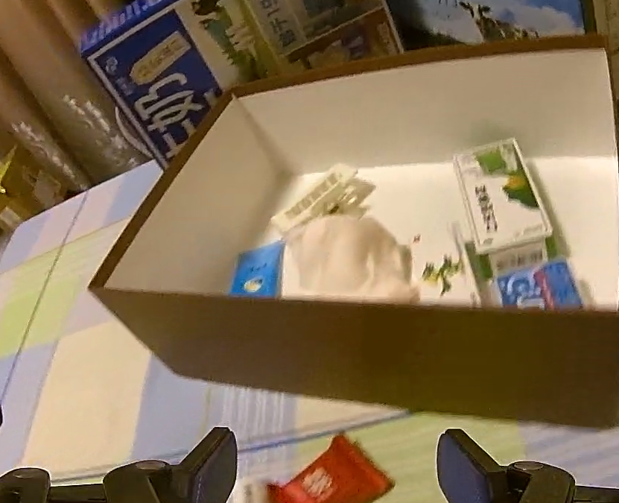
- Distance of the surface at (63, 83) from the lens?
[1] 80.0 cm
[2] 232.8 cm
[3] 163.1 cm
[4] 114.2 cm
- 3
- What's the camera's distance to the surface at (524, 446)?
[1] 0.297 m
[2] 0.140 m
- 1
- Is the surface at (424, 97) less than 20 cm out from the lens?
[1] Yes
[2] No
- 2
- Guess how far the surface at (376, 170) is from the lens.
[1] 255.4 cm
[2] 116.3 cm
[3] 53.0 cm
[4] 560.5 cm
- 3
